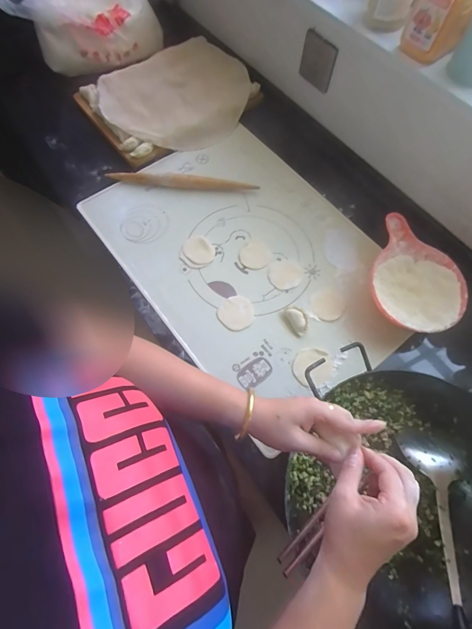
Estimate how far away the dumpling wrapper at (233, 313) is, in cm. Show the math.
Edge pixels: (216, 313), (254, 313)
Real size ≈ 7.0 cm
Apparent size = 254 − 216 = 38 px
Focal length ≈ 330 px
Distance = focal length × real size ÷ apparent size = 330 × 7.0 ÷ 38 = 60.8 cm
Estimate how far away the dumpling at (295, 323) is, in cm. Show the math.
Edge pixels: (287, 308), (303, 335)
Real size ≈ 5.8 cm
Apparent size = √((303 − 287)² + (335 − 308)²) = 31 px
Distance = focal length × real size ÷ apparent size = 330 × 5.8 ÷ 31 = 61.7 cm
